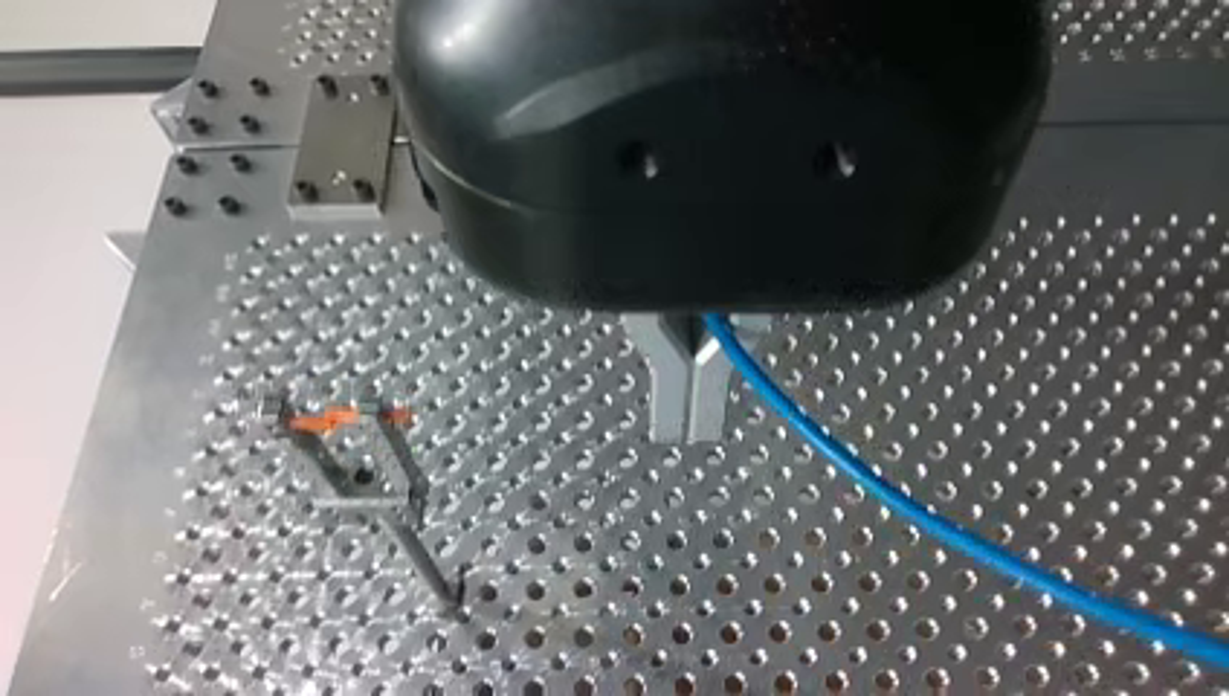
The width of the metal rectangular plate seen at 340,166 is 5.1cm.
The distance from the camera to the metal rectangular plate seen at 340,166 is 48.4cm.
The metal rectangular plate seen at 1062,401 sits 41.3cm from the camera.
